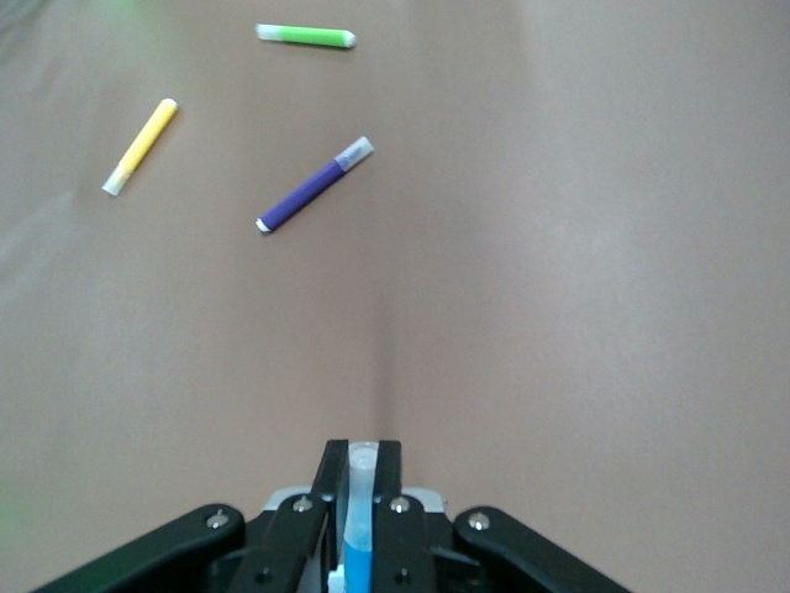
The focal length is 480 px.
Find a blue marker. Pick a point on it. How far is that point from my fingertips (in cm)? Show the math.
Where the fingertips would meet: pixel (366, 472), depth ≈ 16.4 cm
Blue marker: pixel (361, 148), depth ≈ 44.9 cm
Ahead = object depth − fingertip depth = 44.9 − 16.4 = 28.5 cm
Right of the fingertips ≈ -2.4 cm
Down from the fingertips ≈ -20.0 cm
Total distance = √(ahead² + right² + down²) = √(28.5² + (-2.4)² + (-20.0)²) = 34.9 cm
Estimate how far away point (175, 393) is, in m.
0.431
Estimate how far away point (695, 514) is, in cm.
28.4
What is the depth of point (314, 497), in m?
0.122
